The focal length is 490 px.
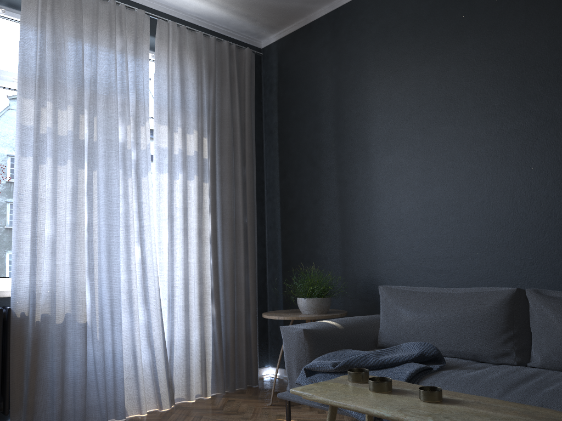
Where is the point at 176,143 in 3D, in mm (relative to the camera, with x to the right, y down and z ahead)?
(-756, -546, 3539)

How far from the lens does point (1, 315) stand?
108 inches

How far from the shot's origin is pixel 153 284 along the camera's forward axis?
329 centimetres

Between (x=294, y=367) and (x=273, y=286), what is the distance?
1.55 metres

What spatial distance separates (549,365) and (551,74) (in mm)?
1533

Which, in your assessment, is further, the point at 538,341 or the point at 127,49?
the point at 127,49

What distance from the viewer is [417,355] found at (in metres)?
2.35

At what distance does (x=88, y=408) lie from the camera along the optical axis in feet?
9.76

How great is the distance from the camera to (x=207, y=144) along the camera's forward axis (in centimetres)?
373

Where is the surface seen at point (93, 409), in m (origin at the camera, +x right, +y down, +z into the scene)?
(-1.16, 1.18, 2.99)

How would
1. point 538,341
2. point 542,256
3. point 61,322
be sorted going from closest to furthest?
point 538,341 < point 542,256 < point 61,322

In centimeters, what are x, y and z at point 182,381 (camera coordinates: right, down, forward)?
(-70, 115, 344)

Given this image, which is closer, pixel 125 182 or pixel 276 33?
pixel 125 182

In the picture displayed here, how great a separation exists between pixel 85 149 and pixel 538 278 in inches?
110

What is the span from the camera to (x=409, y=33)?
3322 mm

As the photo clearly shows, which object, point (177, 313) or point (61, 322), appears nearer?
point (61, 322)

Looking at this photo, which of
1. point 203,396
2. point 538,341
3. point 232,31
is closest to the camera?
point 538,341

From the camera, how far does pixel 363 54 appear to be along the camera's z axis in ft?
11.8

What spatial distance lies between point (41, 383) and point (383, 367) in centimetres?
196

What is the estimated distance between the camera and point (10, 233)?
314cm

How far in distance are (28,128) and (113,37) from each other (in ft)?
2.86

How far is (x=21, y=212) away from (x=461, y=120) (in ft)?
8.84

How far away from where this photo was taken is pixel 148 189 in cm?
337
